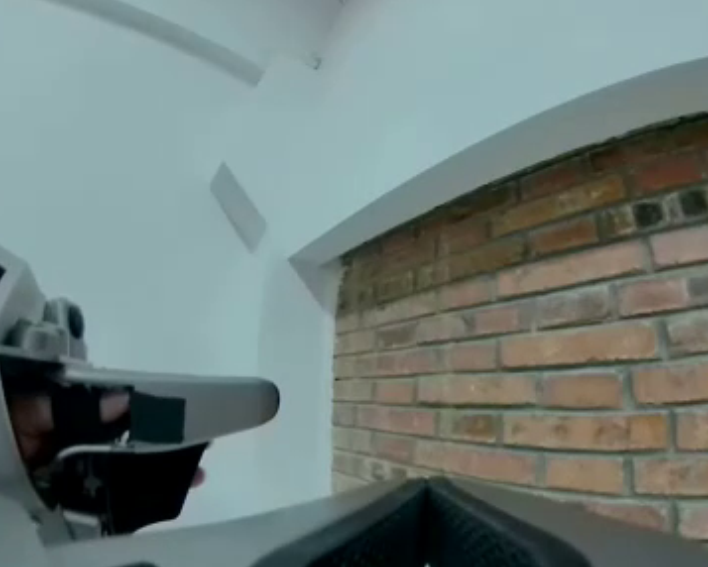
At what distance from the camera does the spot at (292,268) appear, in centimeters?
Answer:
It's roughly 81.1cm from the lens.
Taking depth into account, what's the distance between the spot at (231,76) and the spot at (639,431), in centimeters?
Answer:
About 145.5cm apart.
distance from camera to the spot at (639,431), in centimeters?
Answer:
I'd estimate 22.5cm.
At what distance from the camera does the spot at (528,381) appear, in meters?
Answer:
Its depth is about 0.366m.
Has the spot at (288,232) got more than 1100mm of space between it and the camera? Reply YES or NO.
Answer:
NO
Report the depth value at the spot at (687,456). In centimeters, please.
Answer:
The depth is 16.8cm.
